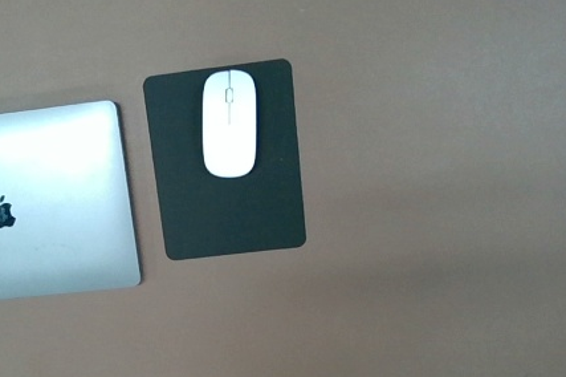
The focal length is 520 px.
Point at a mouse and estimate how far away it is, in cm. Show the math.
Position in the image: (228, 121)
Opposite edges: (229, 71), (229, 177)
Span in the image = 177 − 71 = 106 px
Real span ≈ 11.2 cm
Depth = focal length × real span / span in the image = 520 × 11.2 / 106 = 54.9 cm
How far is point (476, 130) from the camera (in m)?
0.56
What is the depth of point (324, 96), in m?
0.56
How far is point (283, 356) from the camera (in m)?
0.63
